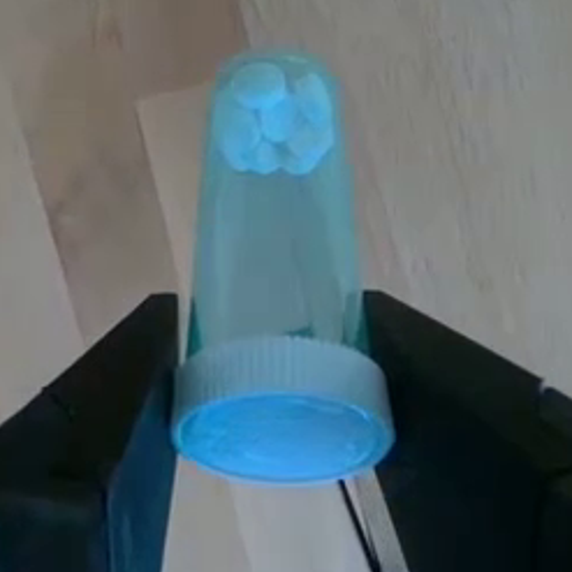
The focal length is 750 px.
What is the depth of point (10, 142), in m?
0.309
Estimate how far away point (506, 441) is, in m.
0.066
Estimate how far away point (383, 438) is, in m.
0.087
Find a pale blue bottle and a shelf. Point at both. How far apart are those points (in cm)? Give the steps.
Pale blue bottle: pixel (267, 290), depth ~ 9.2 cm
Shelf: pixel (154, 177), depth ~ 31.5 cm
Gap in the image plane ~ 3.4 cm
Depth gap = 31.5 - 9.2 = 22.3 cm
Distance = sqrt(gap in the image plane**2 + depth gap**2) = sqrt(3.4**2 + 22.3**2) = 22.6 cm
